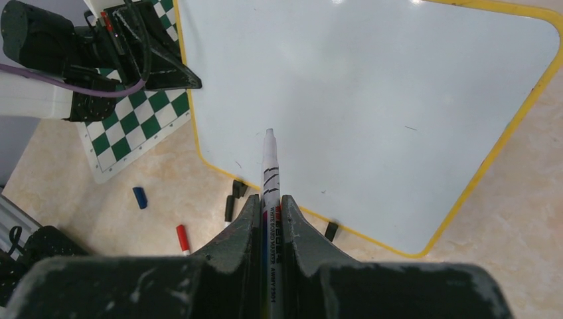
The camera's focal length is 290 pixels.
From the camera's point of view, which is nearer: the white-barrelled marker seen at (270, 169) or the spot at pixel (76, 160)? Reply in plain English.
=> The white-barrelled marker seen at (270, 169) is the nearer one.
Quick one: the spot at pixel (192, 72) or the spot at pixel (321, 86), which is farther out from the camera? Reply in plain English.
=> I think the spot at pixel (192, 72).
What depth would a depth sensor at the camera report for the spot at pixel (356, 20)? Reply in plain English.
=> Its depth is about 239 millimetres.
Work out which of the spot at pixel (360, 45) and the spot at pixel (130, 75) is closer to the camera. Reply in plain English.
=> The spot at pixel (360, 45) is nearer.
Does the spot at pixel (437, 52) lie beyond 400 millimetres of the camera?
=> no
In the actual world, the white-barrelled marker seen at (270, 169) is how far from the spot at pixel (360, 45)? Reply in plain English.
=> That's roughly 170 millimetres.
